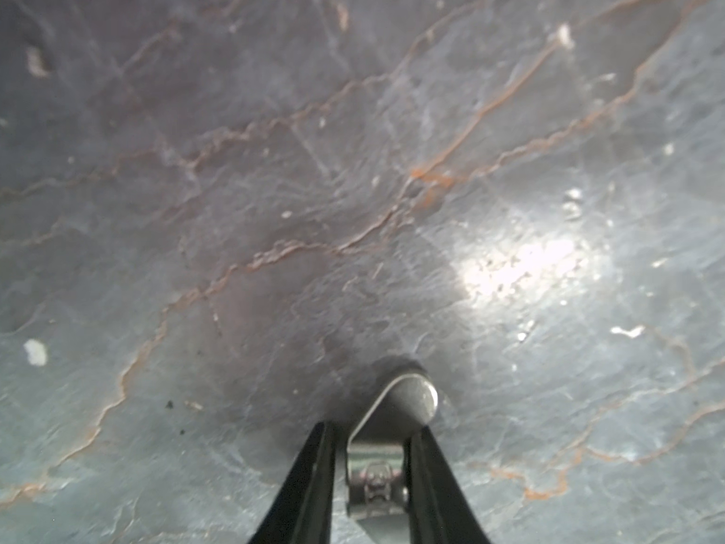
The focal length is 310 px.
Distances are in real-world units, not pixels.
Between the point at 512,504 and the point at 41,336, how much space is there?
15.1cm

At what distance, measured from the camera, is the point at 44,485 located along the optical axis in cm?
11.0

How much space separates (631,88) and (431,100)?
0.140 feet

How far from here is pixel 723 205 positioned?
7.2 centimetres

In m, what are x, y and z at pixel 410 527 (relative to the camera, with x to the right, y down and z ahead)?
(0.010, 0.048, 0.064)

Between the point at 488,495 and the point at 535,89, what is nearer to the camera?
the point at 535,89

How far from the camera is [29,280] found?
8.5 centimetres

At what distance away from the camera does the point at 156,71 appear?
6.8 centimetres

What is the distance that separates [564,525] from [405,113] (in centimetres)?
13.4

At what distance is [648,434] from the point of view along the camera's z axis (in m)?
0.10

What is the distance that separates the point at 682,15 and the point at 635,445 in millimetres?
106

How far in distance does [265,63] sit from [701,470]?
0.542 ft

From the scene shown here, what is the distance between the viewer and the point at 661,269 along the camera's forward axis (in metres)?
0.08

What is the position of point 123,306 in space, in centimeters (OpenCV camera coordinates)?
(-6.5, 0.8, 8.7)

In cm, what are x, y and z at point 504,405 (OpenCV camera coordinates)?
(4.2, 3.7, 9.3)

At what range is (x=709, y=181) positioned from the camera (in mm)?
71

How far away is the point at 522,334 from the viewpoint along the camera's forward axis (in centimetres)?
8.5

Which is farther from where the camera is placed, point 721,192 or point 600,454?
point 600,454

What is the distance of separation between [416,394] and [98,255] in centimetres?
9.1

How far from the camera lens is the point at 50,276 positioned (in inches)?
3.33

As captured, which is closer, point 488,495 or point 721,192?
point 721,192
